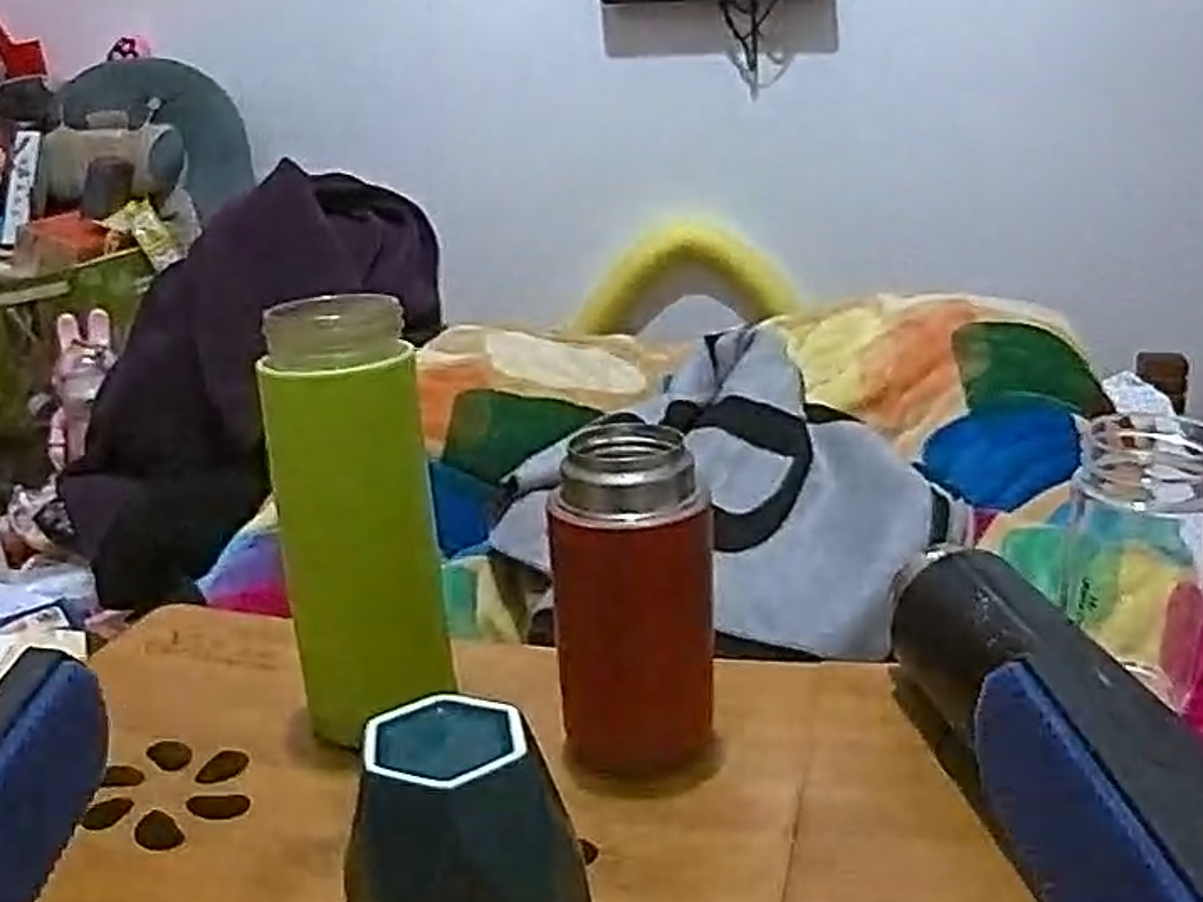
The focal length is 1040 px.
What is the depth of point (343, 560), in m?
0.394
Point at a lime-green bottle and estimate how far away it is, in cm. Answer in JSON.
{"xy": [336, 375], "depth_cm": 37.5}
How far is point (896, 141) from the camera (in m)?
1.745
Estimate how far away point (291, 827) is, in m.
0.361
